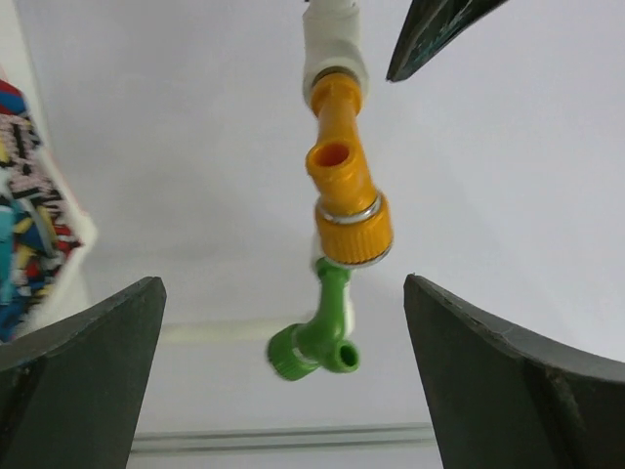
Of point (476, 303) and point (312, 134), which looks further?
point (476, 303)

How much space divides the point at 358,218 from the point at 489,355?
117 millimetres

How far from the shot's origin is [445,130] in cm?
61.9

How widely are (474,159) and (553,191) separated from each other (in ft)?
0.440

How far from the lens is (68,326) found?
0.308ft

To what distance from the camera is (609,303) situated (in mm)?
720

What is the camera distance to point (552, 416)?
69 mm

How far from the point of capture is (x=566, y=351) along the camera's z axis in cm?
8.5

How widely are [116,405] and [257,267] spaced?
572mm

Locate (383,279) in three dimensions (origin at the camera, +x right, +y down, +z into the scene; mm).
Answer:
(113, 74, 692)

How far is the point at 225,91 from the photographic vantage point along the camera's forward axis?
589 mm

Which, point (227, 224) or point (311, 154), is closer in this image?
point (311, 154)

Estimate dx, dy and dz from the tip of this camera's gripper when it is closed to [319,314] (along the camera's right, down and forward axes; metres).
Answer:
(0.016, 0.040, 0.158)

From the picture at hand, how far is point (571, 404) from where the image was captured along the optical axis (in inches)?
2.54

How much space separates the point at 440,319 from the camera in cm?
11.6

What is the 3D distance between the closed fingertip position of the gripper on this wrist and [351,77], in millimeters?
144

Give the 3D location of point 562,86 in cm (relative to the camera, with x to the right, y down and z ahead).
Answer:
(34.6, -20.5, 60.3)

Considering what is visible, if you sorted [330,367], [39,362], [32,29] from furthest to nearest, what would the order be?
[32,29], [330,367], [39,362]

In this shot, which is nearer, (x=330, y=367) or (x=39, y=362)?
(x=39, y=362)

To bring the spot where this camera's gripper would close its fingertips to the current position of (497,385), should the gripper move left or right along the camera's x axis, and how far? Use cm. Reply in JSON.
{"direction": "right", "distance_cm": 4.8}

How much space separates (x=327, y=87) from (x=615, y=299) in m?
0.713

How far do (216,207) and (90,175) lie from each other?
19.5 cm

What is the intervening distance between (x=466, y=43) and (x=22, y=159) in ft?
1.847

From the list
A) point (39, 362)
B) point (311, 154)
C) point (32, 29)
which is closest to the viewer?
point (39, 362)

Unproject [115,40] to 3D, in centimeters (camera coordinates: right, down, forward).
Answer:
(-27.0, -26.6, 56.1)

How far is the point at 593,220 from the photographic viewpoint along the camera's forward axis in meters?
0.671

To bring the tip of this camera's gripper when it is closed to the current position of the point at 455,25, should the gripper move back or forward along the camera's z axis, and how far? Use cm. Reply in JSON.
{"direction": "forward", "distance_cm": 6.1}
